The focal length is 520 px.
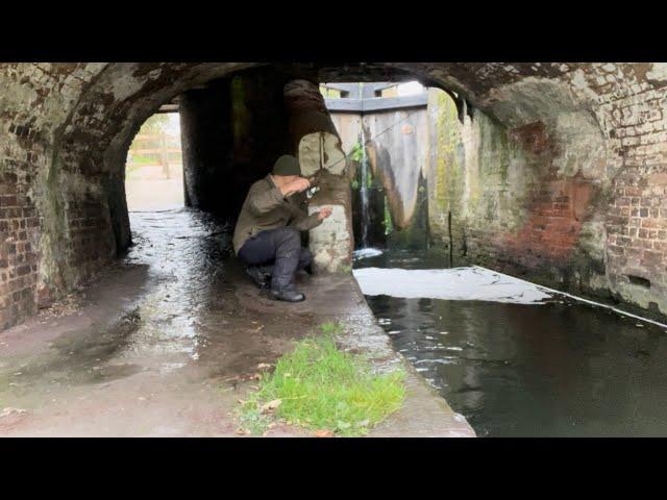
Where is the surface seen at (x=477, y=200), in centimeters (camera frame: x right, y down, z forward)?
(306, -105, 1105)

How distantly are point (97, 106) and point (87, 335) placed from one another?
2838mm

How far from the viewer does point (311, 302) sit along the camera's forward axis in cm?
550

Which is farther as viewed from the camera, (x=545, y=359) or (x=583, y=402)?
(x=545, y=359)

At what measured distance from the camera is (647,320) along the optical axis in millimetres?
6301

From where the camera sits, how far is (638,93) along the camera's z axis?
19.0 feet

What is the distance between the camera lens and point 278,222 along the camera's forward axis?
594 cm

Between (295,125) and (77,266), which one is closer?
(77,266)

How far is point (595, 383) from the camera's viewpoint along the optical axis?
4.73m

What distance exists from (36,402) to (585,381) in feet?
14.5

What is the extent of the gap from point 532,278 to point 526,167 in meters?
1.93

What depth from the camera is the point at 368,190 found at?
1530cm

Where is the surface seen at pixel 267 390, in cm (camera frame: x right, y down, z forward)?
(-38, 81, 302)

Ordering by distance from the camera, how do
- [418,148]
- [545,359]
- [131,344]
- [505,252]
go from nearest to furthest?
[131,344] < [545,359] < [505,252] < [418,148]

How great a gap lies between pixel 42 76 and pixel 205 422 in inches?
133

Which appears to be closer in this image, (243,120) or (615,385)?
(615,385)

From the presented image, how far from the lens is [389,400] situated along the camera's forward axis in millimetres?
2846

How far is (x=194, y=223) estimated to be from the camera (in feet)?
35.6

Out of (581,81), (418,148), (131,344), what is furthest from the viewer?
(418,148)

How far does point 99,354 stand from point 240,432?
1.91 meters

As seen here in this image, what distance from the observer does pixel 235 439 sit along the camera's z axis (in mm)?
2453

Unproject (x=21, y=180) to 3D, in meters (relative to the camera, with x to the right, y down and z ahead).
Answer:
(-2.86, -0.64, 4.78)

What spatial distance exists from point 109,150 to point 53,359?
4.15 m
